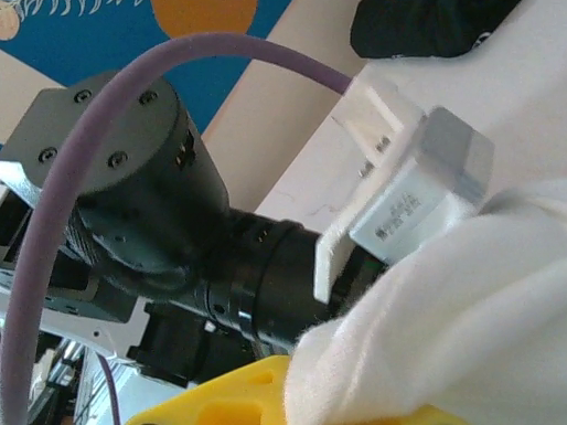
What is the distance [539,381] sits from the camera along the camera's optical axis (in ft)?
0.28

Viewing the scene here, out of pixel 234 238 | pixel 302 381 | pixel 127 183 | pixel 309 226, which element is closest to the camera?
pixel 302 381

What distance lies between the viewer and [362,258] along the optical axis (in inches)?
6.69

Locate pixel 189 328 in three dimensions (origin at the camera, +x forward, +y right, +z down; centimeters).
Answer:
(47.1, -10.3, 12.6)

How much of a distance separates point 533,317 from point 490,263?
0.51 inches

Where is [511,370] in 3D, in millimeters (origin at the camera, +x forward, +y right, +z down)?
(85, 46, 32)

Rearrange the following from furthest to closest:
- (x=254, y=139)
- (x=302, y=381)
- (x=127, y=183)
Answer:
(x=254, y=139), (x=127, y=183), (x=302, y=381)

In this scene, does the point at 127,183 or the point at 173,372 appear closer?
the point at 127,183

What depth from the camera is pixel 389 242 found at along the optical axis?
0.15 metres

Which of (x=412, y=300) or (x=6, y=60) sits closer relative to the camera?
(x=412, y=300)

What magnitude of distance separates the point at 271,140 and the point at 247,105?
0.07 metres

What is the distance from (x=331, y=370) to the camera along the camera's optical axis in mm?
69

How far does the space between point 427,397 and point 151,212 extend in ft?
0.35

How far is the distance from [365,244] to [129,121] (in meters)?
0.09

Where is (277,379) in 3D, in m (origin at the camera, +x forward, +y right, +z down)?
(0.080, -0.001, 0.031)

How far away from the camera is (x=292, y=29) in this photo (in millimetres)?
674

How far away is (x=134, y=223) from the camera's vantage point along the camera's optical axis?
14.9 centimetres

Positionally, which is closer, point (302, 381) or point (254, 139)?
point (302, 381)

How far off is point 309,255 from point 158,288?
0.07 m

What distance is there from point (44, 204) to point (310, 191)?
510mm

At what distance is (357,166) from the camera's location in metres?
0.54

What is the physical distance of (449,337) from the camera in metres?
0.08

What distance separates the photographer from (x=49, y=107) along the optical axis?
0.520ft
